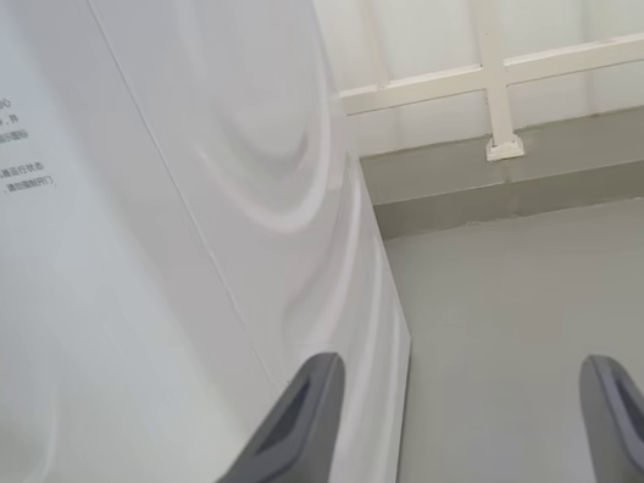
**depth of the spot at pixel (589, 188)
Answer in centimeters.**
~104.1 cm.

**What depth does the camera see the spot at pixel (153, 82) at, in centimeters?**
~33.6 cm.

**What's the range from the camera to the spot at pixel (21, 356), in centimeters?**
~36.9 cm.

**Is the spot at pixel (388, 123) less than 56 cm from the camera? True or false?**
False.

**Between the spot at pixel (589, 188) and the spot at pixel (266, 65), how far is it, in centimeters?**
~75.5 cm.

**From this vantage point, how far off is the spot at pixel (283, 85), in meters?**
~0.529 m.

